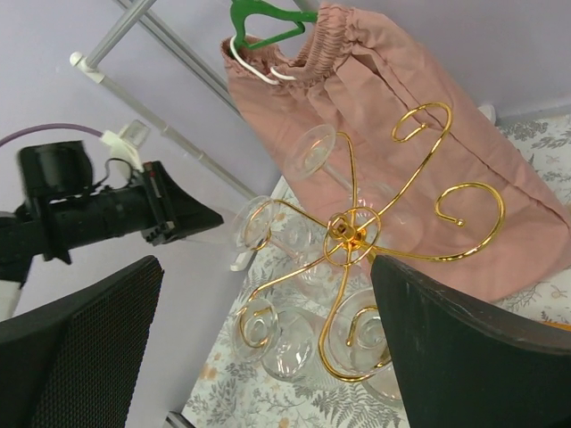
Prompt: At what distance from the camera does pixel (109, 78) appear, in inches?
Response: 28.8

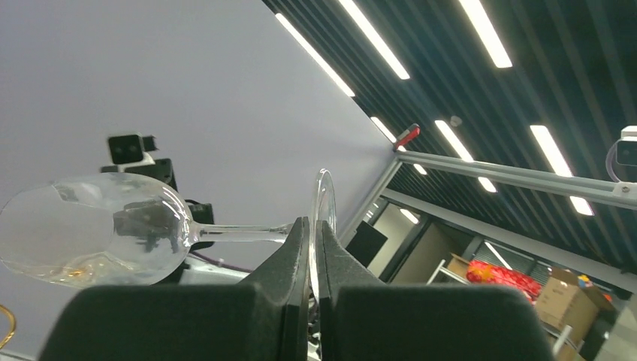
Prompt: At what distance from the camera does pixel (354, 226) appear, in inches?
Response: 41.3

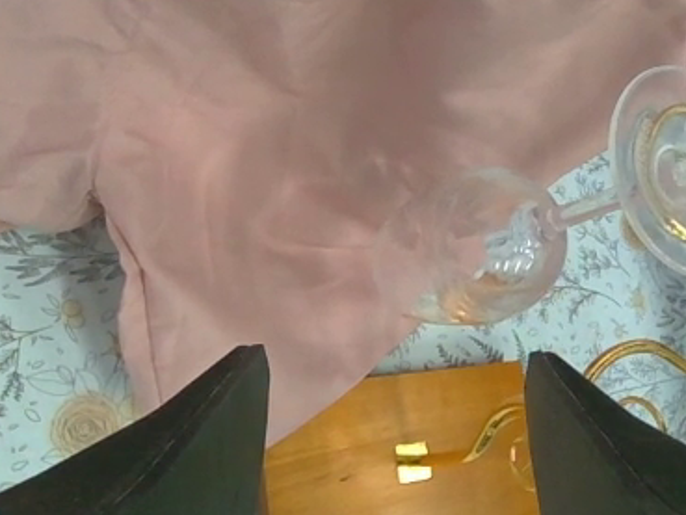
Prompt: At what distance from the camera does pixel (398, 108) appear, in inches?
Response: 15.5

